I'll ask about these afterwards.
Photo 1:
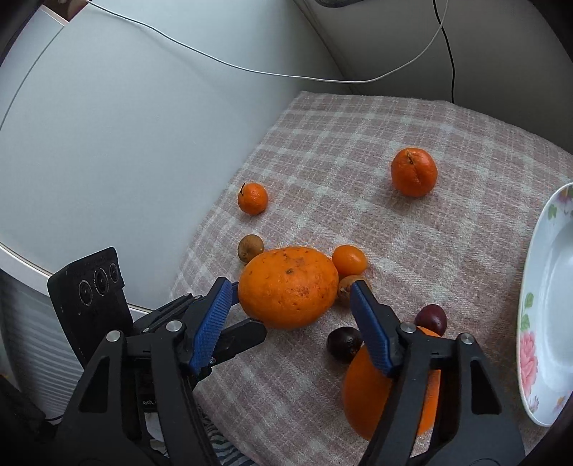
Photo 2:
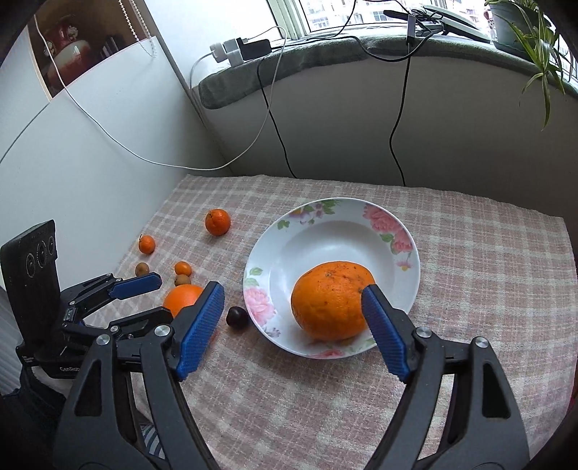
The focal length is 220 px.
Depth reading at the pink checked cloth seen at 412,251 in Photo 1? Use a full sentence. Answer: Relative to the camera, the pink checked cloth seen at 412,251 in Photo 1 sits at a depth of 15.2 cm.
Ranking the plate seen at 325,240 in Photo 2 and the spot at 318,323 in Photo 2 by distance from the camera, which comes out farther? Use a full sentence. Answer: Of the plate seen at 325,240 in Photo 2 and the spot at 318,323 in Photo 2, the one farther from the camera is the plate seen at 325,240 in Photo 2.
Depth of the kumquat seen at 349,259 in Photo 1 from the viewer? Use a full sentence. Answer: The z-distance from the camera to the kumquat seen at 349,259 in Photo 1 is 16.3 cm.
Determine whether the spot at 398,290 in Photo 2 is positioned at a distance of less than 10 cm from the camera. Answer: No
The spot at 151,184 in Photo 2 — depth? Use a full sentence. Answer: The picture puts the spot at 151,184 in Photo 2 at a depth of 45.5 cm.
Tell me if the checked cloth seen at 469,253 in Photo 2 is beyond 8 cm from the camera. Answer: Yes
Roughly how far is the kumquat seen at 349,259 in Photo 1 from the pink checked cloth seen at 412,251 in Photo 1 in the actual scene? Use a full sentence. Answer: The straight-line distance between the kumquat seen at 349,259 in Photo 1 and the pink checked cloth seen at 412,251 in Photo 1 is 5.1 cm.
